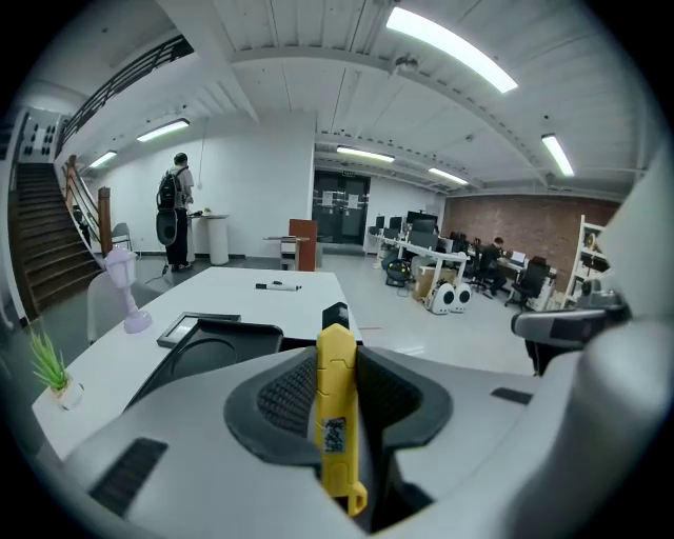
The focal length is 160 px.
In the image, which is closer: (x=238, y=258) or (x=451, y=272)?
(x=451, y=272)

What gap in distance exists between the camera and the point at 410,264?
3.202 meters

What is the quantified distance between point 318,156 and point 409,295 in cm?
406.6

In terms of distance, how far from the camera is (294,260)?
2324 millimetres

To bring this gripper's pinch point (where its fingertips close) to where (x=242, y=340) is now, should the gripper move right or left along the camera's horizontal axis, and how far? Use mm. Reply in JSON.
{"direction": "left", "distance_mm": 139}

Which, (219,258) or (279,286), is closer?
(279,286)

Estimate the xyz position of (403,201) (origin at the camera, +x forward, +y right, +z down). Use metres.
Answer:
(4.876, 2.261, -2.313)

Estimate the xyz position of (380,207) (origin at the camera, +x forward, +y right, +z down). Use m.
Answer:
(4.848, 1.426, -2.019)

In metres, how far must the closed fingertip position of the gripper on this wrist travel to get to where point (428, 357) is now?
1.611

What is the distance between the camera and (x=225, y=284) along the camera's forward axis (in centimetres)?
50.7

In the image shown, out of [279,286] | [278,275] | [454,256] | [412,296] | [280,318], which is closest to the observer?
[280,318]

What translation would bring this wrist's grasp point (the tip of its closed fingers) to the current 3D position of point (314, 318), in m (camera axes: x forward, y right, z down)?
(0.277, -0.063, 0.067)

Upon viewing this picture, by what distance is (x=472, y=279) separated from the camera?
342.1 cm

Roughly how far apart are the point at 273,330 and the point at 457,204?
6.799 metres

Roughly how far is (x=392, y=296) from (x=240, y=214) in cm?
288.7

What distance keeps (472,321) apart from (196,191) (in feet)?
16.260

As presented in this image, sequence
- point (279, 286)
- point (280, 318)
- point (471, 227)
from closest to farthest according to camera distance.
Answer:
1. point (280, 318)
2. point (279, 286)
3. point (471, 227)

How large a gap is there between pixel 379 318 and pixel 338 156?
4.065m

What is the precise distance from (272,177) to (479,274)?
4.845 m

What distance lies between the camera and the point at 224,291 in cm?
46.4

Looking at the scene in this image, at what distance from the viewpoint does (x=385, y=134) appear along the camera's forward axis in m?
2.602

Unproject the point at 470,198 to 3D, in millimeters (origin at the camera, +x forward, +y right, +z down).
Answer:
(4188, 4523, -2440)

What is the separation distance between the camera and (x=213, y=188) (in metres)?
2.205

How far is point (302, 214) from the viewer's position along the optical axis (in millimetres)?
2578

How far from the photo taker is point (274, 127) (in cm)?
206.8

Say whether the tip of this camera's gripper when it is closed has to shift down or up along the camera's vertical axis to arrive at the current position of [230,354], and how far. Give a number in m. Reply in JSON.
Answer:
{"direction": "down", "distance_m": 0.054}

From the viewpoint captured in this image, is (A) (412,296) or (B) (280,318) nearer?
(B) (280,318)
